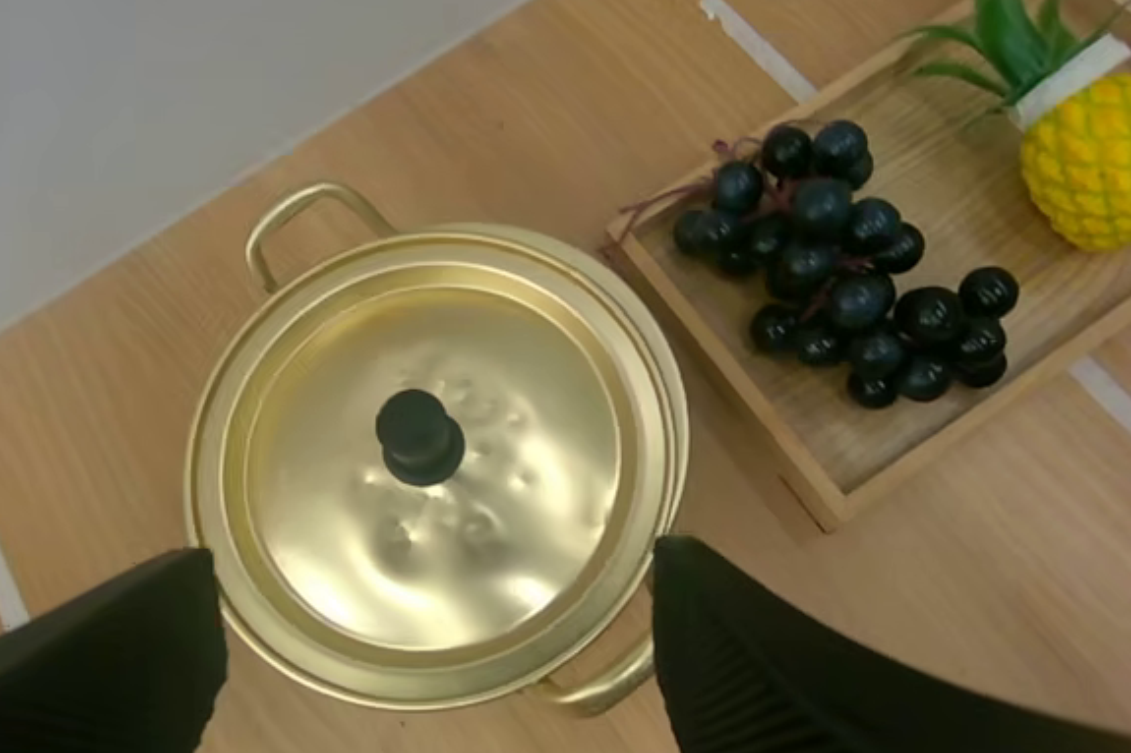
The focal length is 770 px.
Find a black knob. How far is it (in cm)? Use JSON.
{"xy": [417, 435], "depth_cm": 24.2}
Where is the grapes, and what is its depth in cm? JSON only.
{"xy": [846, 258], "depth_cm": 30.1}
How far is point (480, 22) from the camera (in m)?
0.409
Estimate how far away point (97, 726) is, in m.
0.085
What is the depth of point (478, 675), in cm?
24.2
